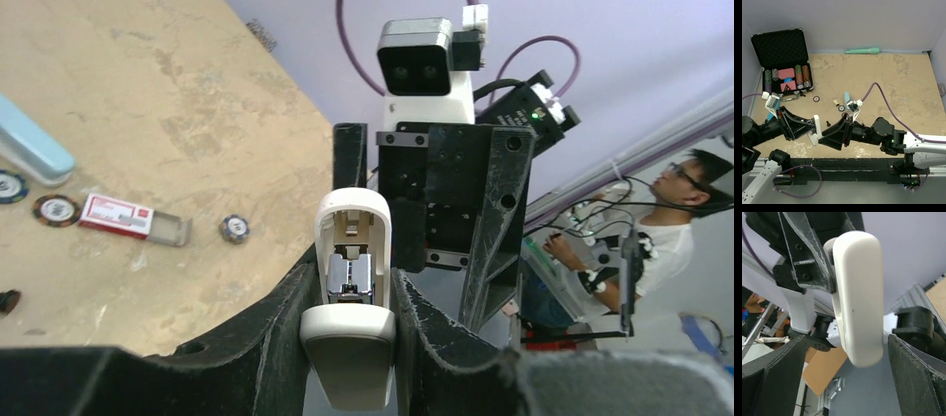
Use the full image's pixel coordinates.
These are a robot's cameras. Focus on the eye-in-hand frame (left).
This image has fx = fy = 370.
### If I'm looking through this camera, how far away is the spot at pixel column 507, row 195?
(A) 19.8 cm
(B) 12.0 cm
A

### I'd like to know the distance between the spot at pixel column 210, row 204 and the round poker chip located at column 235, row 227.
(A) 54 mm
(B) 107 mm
A

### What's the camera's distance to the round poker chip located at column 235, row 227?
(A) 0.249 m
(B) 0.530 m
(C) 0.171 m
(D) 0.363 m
B

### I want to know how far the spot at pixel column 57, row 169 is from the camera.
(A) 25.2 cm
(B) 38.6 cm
B

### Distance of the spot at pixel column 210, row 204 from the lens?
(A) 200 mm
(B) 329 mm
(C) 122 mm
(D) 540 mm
D

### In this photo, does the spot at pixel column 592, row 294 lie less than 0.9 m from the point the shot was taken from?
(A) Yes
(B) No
B

